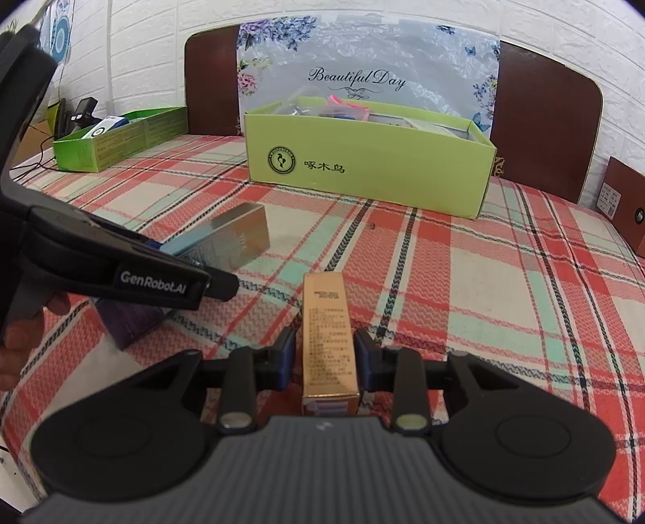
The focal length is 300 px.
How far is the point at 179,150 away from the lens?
478mm

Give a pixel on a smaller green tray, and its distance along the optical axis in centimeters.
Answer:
(117, 141), 43.3 centimeters

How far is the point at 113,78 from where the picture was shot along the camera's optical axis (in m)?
0.615

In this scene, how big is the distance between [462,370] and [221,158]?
0.445 m

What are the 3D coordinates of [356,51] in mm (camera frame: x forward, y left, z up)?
(409, -55, 347)

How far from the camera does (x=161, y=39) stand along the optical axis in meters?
0.510

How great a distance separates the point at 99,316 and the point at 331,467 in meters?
0.153

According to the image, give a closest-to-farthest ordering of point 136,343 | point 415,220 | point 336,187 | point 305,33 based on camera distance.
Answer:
point 136,343, point 415,220, point 336,187, point 305,33

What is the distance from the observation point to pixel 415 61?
15.23 inches

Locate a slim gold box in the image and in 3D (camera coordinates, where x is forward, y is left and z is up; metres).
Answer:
(327, 335), at (0.121, -0.002, -0.031)

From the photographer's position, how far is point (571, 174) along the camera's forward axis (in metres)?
0.370

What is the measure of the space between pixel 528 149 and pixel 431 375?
1.593ft

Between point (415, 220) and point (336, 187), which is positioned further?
point (336, 187)

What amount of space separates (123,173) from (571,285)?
24.27 inches

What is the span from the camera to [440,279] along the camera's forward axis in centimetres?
21.7

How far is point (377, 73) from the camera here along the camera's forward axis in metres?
0.418

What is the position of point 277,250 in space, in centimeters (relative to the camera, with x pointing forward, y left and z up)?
(23.8, 3.6, 0.8)

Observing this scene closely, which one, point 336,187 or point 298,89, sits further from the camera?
point 298,89

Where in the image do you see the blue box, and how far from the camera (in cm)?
(238,238), 20.7 cm

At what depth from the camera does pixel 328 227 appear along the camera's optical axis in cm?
27.0
